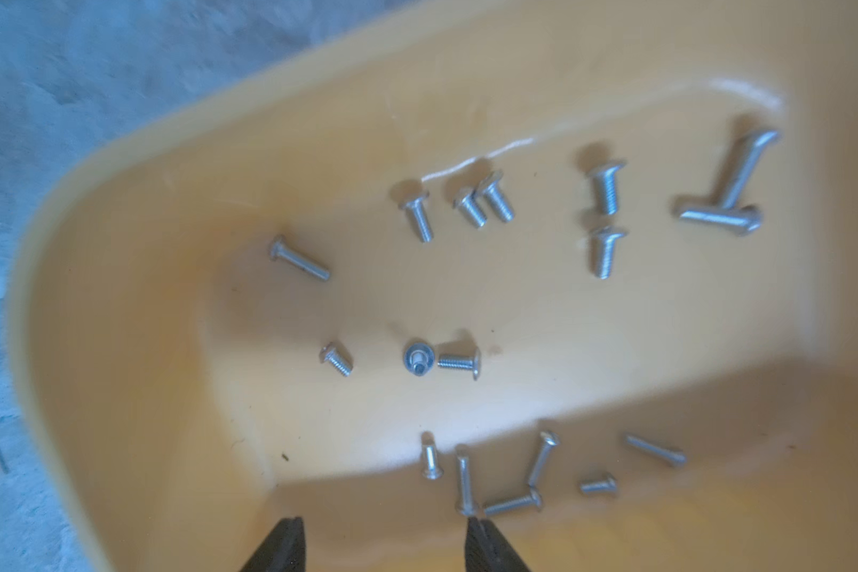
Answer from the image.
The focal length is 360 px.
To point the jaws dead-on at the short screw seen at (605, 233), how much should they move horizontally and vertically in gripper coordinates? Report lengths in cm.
right by 7.5 / up by 5.9
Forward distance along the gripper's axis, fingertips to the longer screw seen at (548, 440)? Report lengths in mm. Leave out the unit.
42
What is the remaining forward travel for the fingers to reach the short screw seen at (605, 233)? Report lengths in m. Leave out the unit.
0.061
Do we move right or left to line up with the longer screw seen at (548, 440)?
right
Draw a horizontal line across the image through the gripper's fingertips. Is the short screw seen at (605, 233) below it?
no
